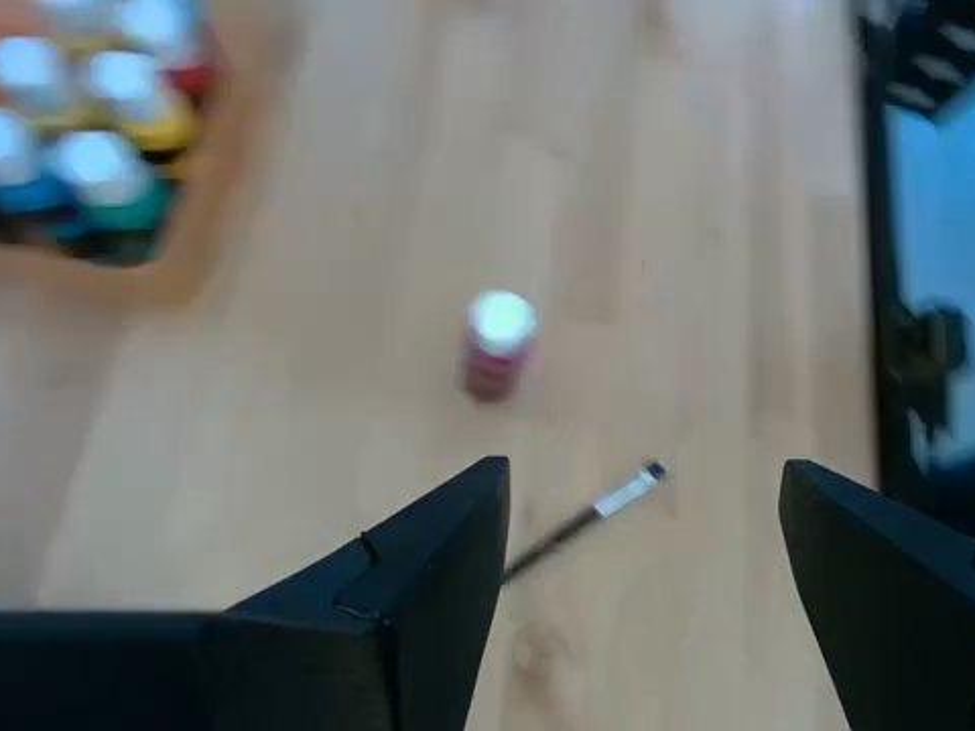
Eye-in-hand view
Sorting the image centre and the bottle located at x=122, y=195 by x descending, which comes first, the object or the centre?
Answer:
the centre
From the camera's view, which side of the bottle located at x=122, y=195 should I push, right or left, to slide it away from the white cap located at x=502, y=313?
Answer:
right
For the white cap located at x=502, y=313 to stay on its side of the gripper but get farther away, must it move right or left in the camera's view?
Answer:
left
